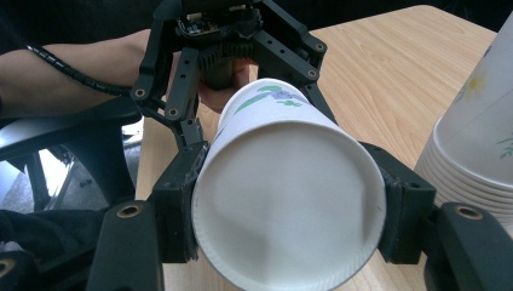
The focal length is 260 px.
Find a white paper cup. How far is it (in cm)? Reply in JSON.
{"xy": [289, 206], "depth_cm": 7.8}
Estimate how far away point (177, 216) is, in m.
0.072
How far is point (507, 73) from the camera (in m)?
0.125
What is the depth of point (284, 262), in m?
0.081
